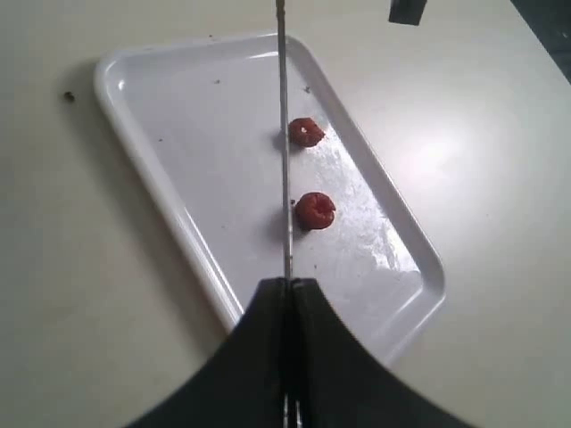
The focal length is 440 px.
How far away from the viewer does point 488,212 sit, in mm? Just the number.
445

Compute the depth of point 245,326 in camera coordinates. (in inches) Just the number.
3.5

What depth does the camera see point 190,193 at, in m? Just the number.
0.271

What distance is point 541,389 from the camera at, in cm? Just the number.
37.9

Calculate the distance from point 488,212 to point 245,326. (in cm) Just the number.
41.5

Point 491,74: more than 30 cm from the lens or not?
Yes.

